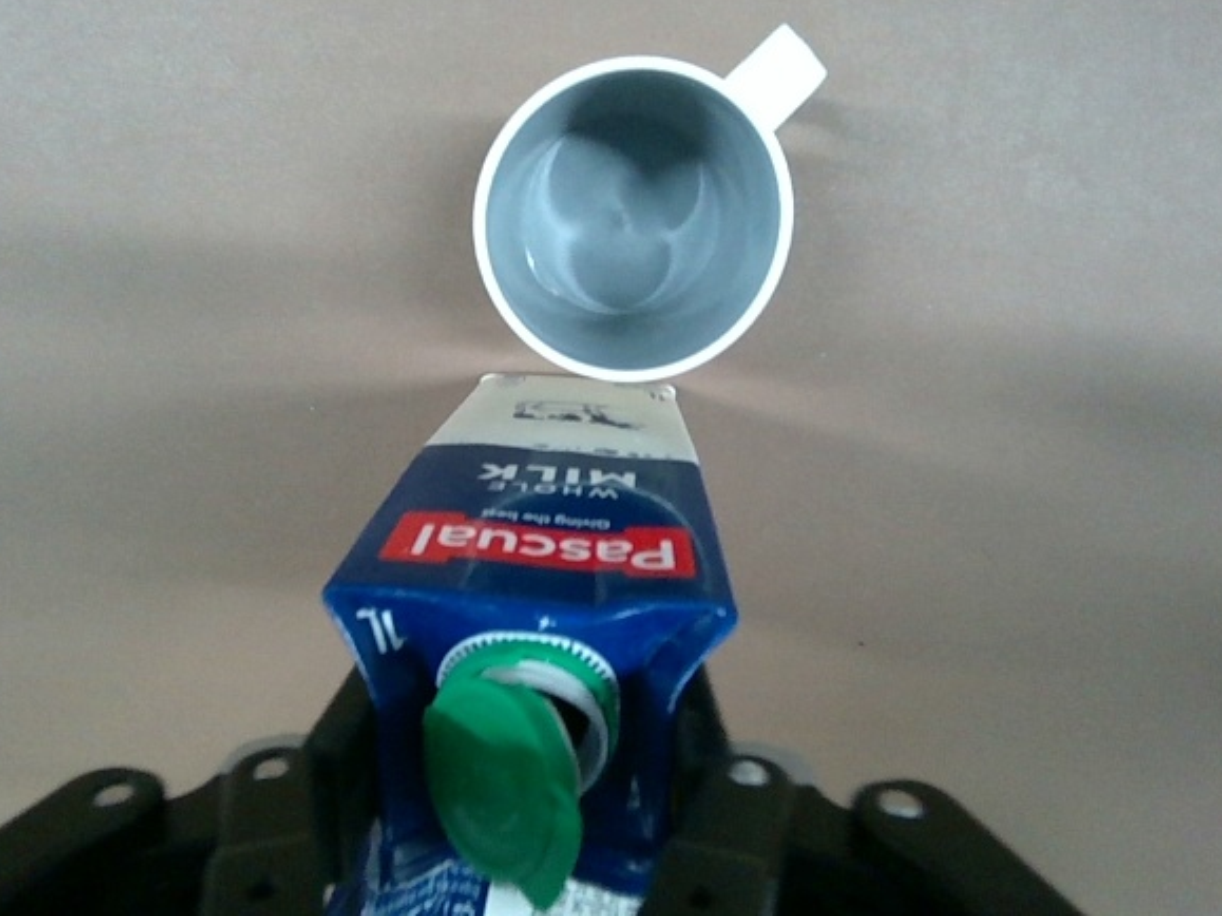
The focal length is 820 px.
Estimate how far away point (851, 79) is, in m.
0.284
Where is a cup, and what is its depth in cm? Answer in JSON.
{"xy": [636, 218], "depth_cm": 29.3}
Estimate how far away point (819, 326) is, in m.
0.306
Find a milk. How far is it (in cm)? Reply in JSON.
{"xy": [532, 558], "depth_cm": 14.7}
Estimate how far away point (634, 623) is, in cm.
13.2
